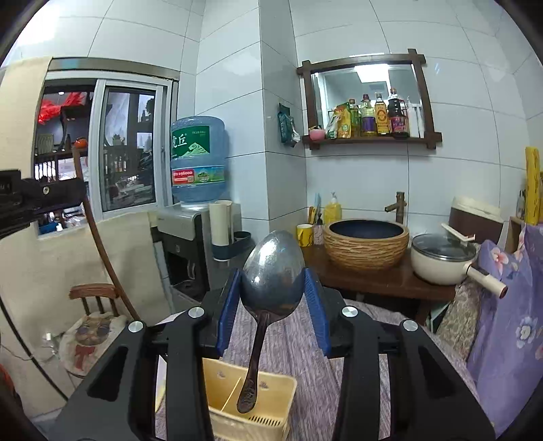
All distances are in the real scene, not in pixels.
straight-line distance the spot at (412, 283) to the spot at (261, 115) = 90 cm
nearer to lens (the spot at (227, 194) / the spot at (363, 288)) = The spot at (363, 288)
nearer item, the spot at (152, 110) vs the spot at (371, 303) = The spot at (371, 303)
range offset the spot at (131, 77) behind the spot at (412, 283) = 10 cm
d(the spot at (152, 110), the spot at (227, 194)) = 65 cm
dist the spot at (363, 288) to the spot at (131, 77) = 141 cm
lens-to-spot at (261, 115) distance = 83 cm
